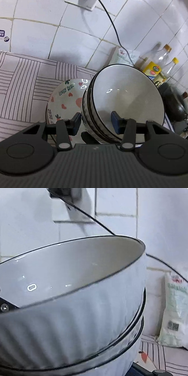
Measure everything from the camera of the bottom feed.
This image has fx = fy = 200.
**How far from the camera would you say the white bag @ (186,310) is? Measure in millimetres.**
About 313 millimetres from the camera.

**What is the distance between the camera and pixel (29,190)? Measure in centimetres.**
It's roughly 37.9 centimetres from the lens.

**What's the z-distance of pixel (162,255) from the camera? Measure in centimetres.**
The depth is 35.7 centimetres.

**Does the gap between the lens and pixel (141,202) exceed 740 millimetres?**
No

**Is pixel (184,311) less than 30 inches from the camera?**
Yes

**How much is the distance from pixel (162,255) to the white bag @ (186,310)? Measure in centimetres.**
Approximately 10.8 centimetres.

